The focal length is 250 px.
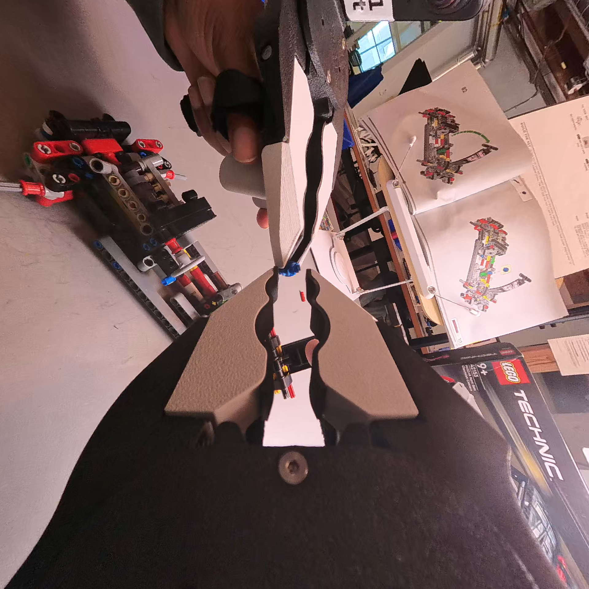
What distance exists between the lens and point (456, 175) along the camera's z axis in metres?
0.401

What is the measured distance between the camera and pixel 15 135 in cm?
14.2

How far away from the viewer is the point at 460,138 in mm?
412

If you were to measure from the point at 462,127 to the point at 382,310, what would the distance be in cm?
157.3

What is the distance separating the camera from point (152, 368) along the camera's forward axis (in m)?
0.075

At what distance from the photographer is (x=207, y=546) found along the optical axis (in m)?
0.040

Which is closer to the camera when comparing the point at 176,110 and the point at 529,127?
the point at 176,110

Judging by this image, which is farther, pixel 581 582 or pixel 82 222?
pixel 581 582

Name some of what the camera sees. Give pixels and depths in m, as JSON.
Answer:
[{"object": "blue gear", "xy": [288, 270], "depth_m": 0.149}, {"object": "open instruction booklet", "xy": [462, 191], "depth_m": 0.403}, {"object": "Lego box", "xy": [525, 414], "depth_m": 0.389}, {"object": "chassis", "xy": [127, 197], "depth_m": 0.151}]

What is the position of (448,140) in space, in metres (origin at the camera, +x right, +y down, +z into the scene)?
(0.260, -0.259, 0.416)

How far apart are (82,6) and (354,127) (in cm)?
228.1

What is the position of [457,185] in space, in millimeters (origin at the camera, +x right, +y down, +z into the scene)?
(264, -177, 399)

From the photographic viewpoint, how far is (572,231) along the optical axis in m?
0.418

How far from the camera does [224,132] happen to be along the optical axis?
0.463ft

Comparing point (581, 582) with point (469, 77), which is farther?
point (469, 77)

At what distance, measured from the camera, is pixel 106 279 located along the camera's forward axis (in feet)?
0.524

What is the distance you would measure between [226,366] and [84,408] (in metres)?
0.115

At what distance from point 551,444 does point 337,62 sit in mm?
547
